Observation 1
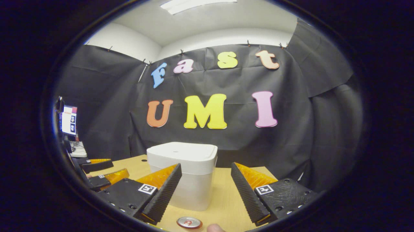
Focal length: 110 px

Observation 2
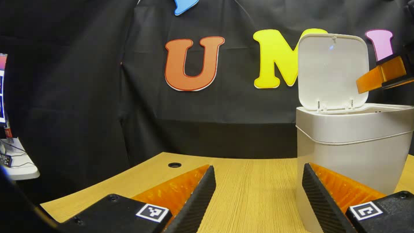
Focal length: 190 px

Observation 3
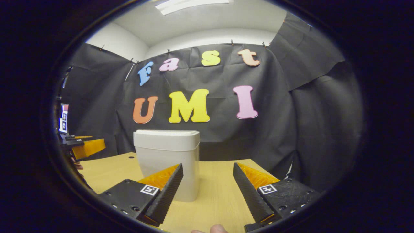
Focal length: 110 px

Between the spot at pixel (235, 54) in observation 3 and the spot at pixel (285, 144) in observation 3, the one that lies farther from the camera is the spot at pixel (235, 54) in observation 3.
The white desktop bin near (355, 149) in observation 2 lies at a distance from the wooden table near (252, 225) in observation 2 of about 28 cm.
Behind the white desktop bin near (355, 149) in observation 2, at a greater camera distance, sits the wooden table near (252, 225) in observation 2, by 15 cm.
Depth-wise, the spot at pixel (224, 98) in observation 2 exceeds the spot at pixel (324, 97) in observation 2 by 43 cm.
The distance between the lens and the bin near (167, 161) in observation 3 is 25 cm.
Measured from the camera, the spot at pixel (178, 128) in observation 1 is 87 cm away.
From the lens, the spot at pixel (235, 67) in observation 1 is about 81 cm away.
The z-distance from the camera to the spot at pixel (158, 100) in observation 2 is 87 cm.
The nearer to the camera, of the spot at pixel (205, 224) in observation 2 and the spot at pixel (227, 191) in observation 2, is the spot at pixel (205, 224) in observation 2.
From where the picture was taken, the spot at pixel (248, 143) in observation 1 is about 69 cm away.
